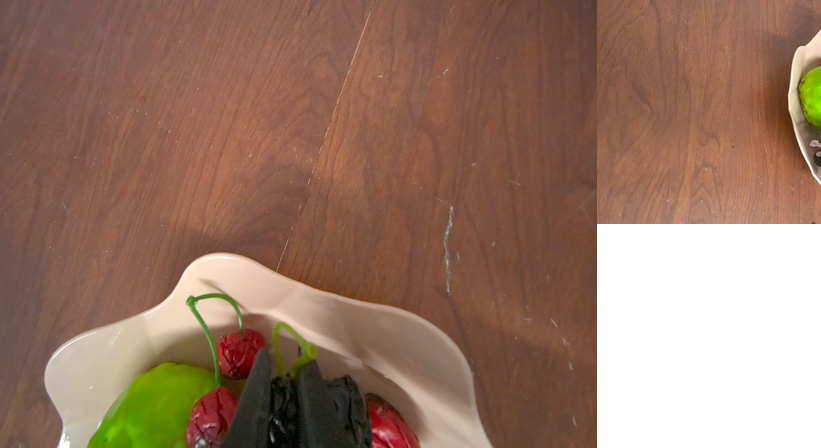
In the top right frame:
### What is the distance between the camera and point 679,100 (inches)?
Its depth is about 10.4 inches.

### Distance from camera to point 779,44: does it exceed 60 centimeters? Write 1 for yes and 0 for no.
0

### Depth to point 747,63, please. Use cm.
29.5 centimeters or so.

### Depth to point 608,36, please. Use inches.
Point 608,36 sits about 10.5 inches away.

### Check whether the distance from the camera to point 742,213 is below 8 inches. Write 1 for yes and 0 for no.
0

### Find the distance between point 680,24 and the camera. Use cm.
29.0 centimeters from the camera.

